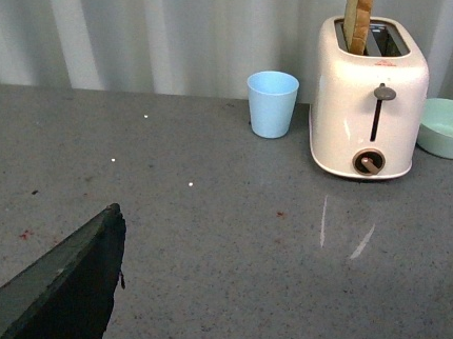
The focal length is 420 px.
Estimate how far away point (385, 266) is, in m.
0.45
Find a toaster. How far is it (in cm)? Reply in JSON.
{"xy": [370, 94], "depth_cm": 48.8}
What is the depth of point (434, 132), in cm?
60.5
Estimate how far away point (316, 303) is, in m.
0.40
